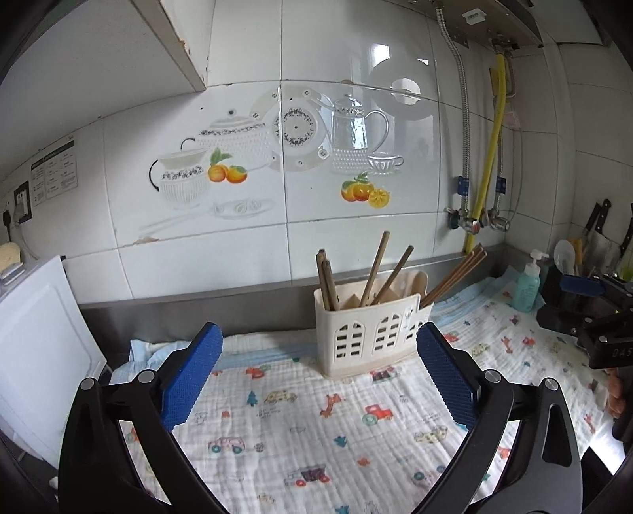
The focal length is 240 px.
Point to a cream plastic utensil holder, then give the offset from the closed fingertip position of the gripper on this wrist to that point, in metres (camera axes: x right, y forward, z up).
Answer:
(372, 336), offset (0.079, 0.212, -0.085)

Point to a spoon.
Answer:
[564, 256]

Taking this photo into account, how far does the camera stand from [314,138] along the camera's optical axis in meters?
0.374

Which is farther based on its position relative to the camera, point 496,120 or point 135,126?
point 496,120

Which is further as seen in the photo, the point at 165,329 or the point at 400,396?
the point at 165,329

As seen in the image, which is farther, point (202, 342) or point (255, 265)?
point (255, 265)

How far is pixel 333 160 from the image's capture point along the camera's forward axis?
0.397 m

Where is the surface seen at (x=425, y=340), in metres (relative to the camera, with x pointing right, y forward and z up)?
(0.050, 0.101, -0.040)

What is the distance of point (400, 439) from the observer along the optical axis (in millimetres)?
245

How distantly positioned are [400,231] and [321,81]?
33.0cm

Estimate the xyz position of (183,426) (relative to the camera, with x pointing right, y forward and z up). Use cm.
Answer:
(-20.1, 25.3, -25.2)

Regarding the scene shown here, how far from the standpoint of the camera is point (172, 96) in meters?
0.279

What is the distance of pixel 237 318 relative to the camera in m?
0.423

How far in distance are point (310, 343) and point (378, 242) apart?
23.6 cm

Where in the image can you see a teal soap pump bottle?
(528, 283)

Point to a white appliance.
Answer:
[36, 356]

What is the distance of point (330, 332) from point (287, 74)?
0.412 meters

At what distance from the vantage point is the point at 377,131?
0.396 m

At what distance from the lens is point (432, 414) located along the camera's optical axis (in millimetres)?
273

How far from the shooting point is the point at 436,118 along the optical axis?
0.413 m

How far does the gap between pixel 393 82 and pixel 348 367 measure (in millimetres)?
520

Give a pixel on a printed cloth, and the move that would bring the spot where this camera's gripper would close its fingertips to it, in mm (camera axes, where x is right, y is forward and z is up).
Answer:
(317, 435), offset (-3, 132, -206)
